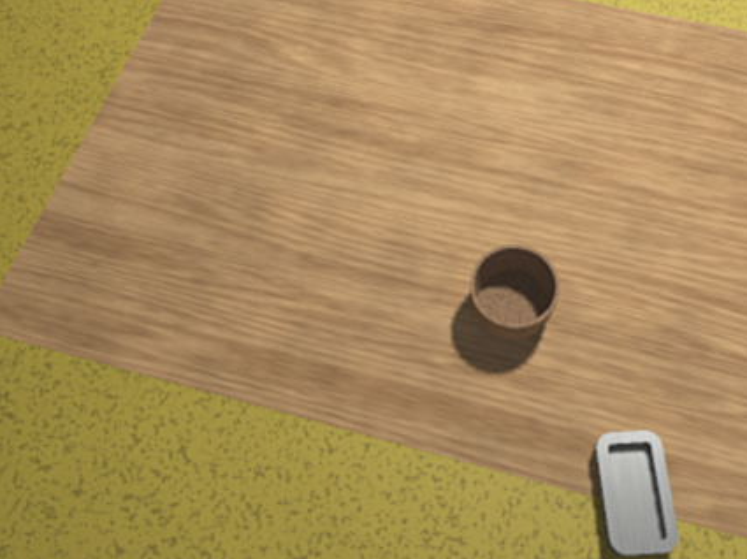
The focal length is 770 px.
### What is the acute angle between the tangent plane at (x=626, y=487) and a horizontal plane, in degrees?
0°

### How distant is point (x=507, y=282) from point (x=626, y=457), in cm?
14.8 cm

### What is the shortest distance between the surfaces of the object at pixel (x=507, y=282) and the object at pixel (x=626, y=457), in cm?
8.3 cm

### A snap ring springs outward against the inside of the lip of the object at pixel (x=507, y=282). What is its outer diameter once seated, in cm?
5.7 cm

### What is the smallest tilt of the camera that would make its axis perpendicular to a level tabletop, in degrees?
24°

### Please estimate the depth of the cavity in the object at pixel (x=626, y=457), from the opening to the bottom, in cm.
0.8 cm

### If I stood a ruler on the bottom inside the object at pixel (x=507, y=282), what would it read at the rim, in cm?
3.4 cm

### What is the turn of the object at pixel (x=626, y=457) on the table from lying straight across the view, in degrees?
89°

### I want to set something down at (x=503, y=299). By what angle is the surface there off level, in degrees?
0°

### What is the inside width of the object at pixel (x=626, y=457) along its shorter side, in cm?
2.9 cm

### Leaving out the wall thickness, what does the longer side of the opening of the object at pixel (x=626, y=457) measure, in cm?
6.1 cm

